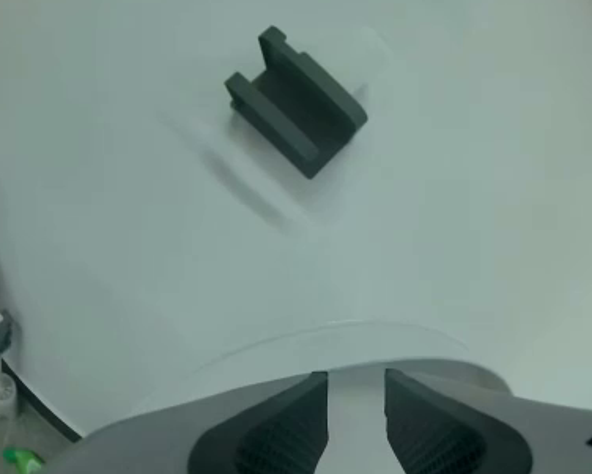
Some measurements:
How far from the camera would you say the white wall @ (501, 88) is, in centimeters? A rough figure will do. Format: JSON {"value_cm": 32}
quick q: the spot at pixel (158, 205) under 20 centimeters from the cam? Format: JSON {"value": false}
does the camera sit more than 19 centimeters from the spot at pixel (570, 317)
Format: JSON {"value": true}
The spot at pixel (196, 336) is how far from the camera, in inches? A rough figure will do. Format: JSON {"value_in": 15}
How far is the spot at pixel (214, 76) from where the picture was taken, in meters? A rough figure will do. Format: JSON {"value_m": 0.34}
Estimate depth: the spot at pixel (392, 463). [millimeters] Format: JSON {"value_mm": 444}
